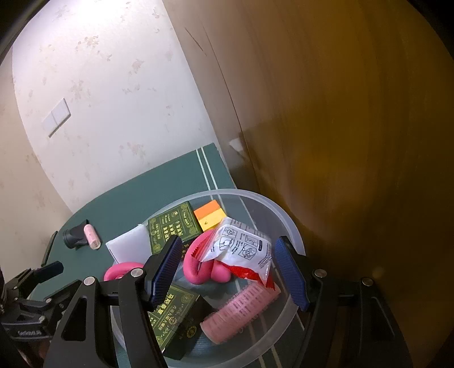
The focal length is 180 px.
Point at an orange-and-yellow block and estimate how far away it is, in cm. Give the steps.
Location: (209, 216)
Endpoints: (198, 222), (222, 208)
Apparent span = sqrt((222 - 198)^2 + (222 - 208)^2) = 28 px
Physical span: about 3.1 cm
Distance = focal length * physical span / apparent span = 180 * 3.1 / 28 = 19.9 cm
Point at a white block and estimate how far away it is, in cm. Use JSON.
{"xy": [130, 246], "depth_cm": 18.0}
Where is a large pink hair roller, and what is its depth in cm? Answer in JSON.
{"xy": [241, 311], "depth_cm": 11.0}
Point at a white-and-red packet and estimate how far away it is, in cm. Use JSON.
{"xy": [244, 249], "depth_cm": 12.7}
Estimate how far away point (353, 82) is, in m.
0.04
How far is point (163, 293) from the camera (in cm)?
7.2
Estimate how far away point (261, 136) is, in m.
0.16
